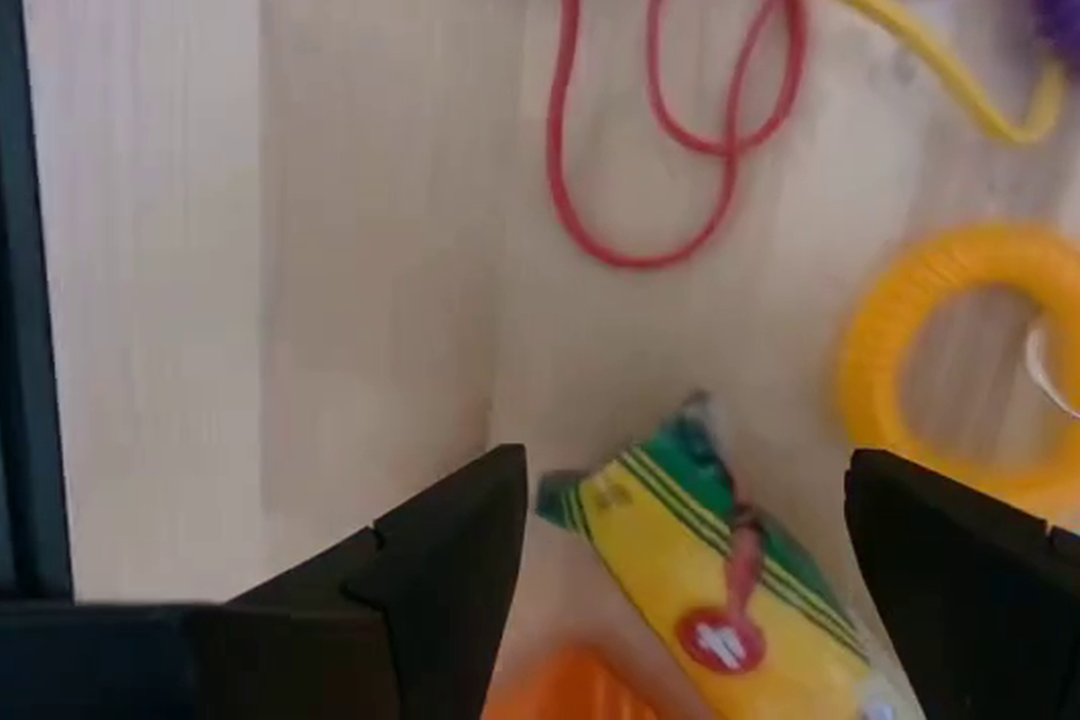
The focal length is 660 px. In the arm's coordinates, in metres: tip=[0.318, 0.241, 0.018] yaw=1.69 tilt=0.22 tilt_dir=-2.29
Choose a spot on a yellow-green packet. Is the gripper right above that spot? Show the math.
Yellow-green packet: at (735, 582)
Going straight down, the gripper lands at: (683, 470)
Gap right in the picture ≈ 0.010 m
Gap up in the picture ≈ -0.012 m
Picture right, in the arm's axes = (cos(yaw), sin(yaw)) = (cos(1.69), sin(1.69)) = (-0.119, 0.993)
Picture up, in the arm's axes = (-sin(yaw), cos(yaw)) = (-0.993, -0.119)
Move = gap right × picture right + gap up × picture up = 0.010 × (-0.119, 0.993) + (-0.012) × (-0.993, -0.119) = (0.011, 0.011) m
Goal = tip + move = (0.318, 0.241) + (0.011, 0.011) = (0.329, 0.252) m
Distance to move = √(0.011² + 0.011²) = 0.016 m
Lined up (within 0.02 m)? 0.016 < 0.02, so yes
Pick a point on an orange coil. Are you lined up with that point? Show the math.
Orange coil: at (993, 365)
Going straight down, the gripper lands at: (683, 470)
Gap right in the picture ≈ 0.051 m
Gap up in the picture ≈ 0.017 m
Picture right, in the arm's axes = (cos(yaw), sin(yaw)) = (cos(1.69), sin(1.69)) = (-0.119, 0.993)
Picture up, in the arm's axes = (-sin(yaw), cos(yaw)) = (-0.993, -0.119)
Move = gap right × picture right + gap up × picture up = 0.051 × (-0.119, 0.993) + 0.017 × (-0.993, -0.119) = (-0.023, 0.049) m
Goal = tip + move = (0.318, 0.241) + (-0.023, 0.049) = (0.295, 0.290) m
Distance to move = √((-0.023)² + 0.049²) = 0.054 m
Lined up (within 0.02 m)? 0.054 ≥ 0.02, so no
